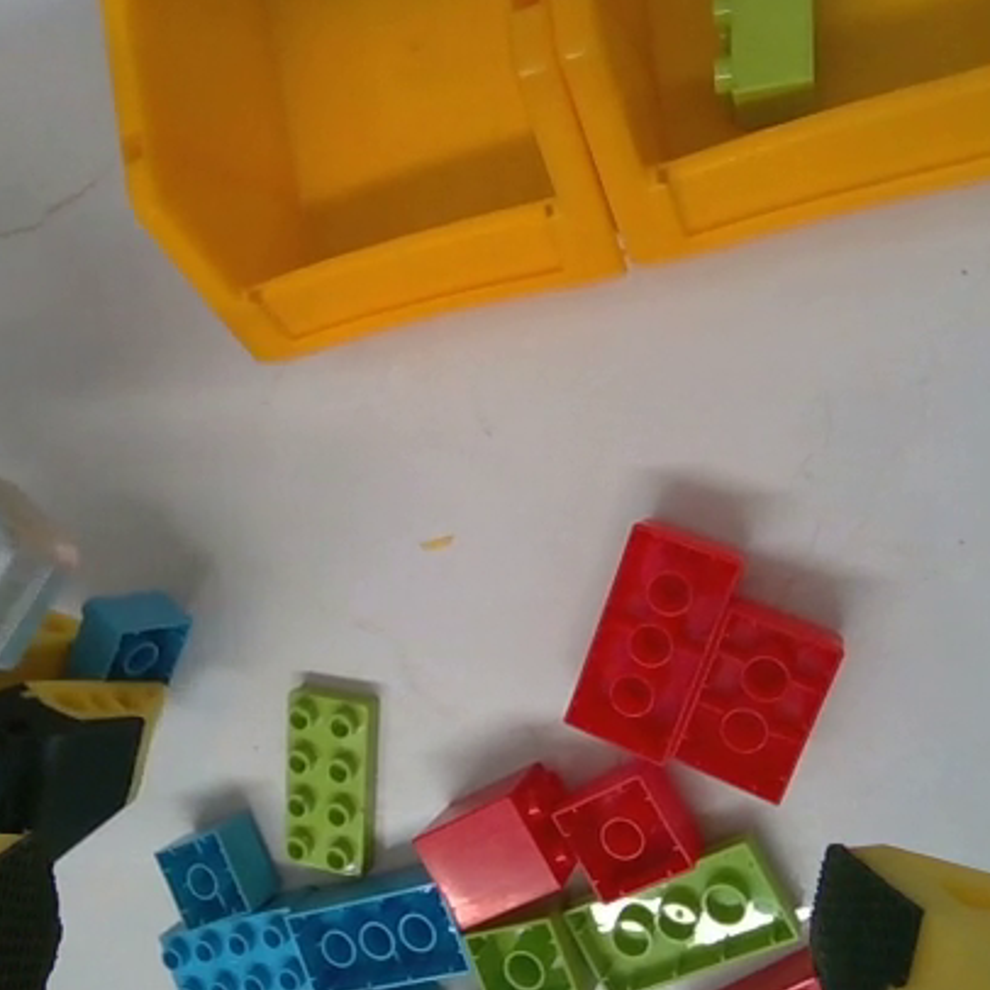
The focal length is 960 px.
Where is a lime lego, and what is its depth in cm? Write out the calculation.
Location: (764, 18)
Edge pixels: (718, 40), (815, 40)
Size in the image = 815 − 718 = 97 px
Physical size ≈ 2.4 cm
Distance = focal length × physical size ÷ size in the image = 960 × 2.4 ÷ 97 = 23.8 cm
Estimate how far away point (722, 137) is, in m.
0.265
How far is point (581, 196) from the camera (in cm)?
23.8
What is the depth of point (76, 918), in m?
0.404
